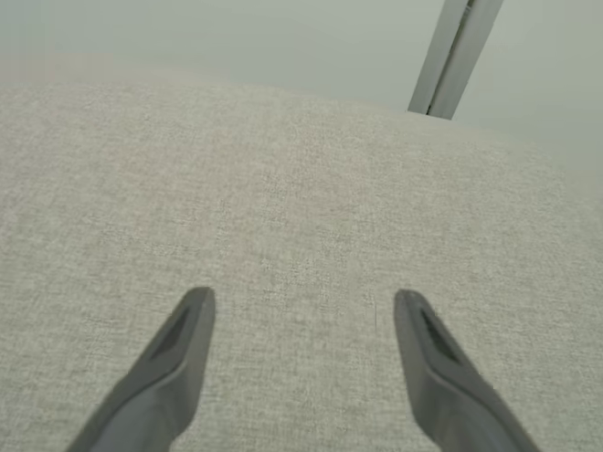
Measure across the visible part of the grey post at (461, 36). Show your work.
True size ≈ 7.8 cm
Opposite edges: (436, 26), (484, 46)
Apparent size = √((484 - 436)² + (46 - 26)²) = 52 px
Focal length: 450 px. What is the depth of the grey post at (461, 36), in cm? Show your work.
Distance from the camera = focal length · true size / apparent size = 450 · 7.8 / 52 = 67.5 cm
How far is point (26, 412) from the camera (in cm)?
14.9
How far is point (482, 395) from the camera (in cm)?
7.6
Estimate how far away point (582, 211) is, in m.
0.302
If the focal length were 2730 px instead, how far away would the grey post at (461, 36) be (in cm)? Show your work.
Distance from the camera = focal length · true size / apparent size = 2730 · 7.8 / 52 = 409.5 cm
